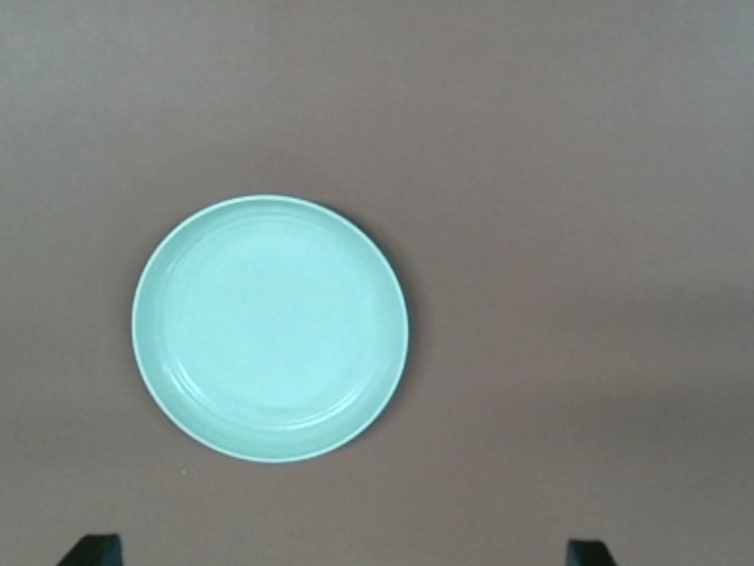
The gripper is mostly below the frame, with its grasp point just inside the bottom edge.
Question: How much left-right adjustment before the fingers are lined up with the blue plate near 269,308?
[a] 8.3 centimeters left
[b] 8.3 centimeters right
Answer: a

Question: How much farther forward along the approach axis is the blue plate near 269,308 than the fingertips?
[a] 25.8 centimeters
[b] 39.8 centimeters
Answer: b

